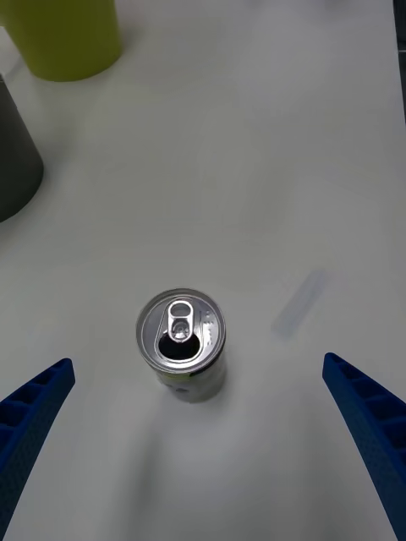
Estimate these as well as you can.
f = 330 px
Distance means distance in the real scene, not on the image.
the spot at pixel (x=278, y=141) → the spot at pixel (x=250, y=64) length ... 17.7 centimeters
the spot at pixel (x=179, y=68) z-depth ... 50.6 centimeters
lens-to-spot at pixel (x=138, y=476) distance ... 24.1 centimeters
the spot at pixel (x=319, y=487) depth estimate ... 23.0 centimeters
the spot at pixel (x=45, y=349) z distance from camera ... 29.4 centimeters
